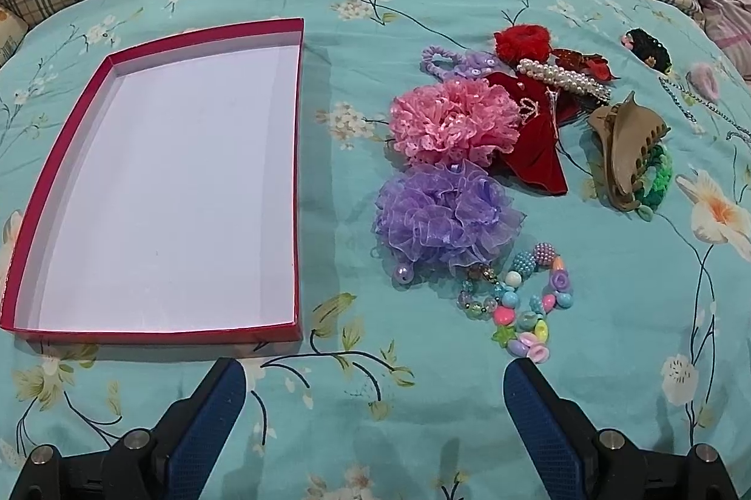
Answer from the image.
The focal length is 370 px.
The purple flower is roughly 3.3 inches across.
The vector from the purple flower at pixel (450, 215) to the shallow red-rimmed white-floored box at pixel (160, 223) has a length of 7.2 inches.
